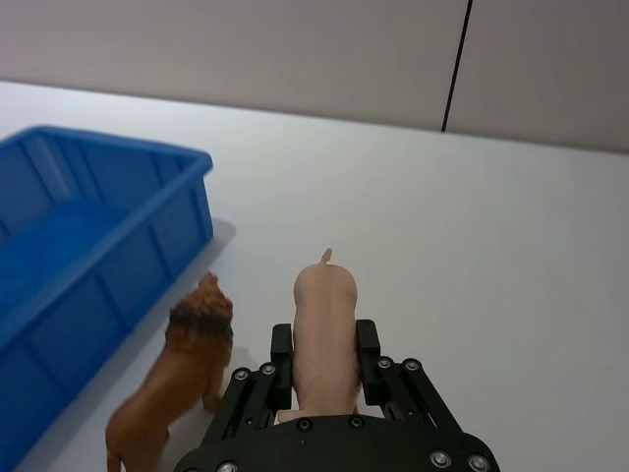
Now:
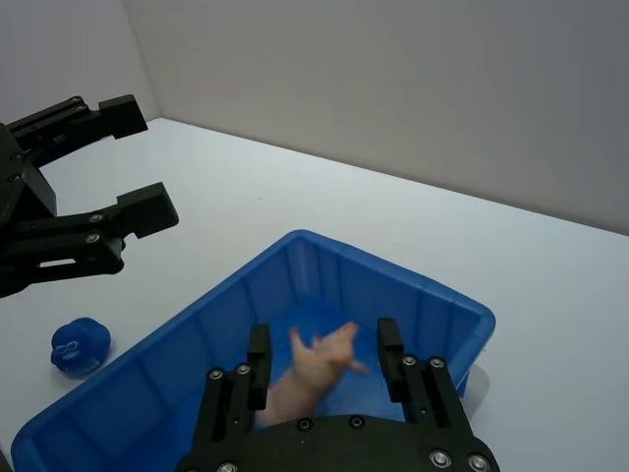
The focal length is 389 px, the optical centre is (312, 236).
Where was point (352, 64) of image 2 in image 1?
out of view
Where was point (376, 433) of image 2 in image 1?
on the gripper
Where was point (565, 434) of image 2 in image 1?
[290, 248]
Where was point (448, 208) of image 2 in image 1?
[221, 120]
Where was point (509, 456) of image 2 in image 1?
[245, 272]
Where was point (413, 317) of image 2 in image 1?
[156, 183]
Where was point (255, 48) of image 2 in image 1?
out of view
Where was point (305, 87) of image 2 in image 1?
[61, 14]
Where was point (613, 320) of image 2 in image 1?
[338, 173]
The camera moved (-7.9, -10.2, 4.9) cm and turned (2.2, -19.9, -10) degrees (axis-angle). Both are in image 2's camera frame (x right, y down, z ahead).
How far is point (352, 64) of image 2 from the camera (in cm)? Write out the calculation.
Match in image 1: out of view, so can't triangulate
Estimated depth ≈ 50.5 cm
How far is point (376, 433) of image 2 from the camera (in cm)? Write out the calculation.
Match in image 1: it moves with the camera, so can't triangulate
Estimated depth ≈ 11.1 cm
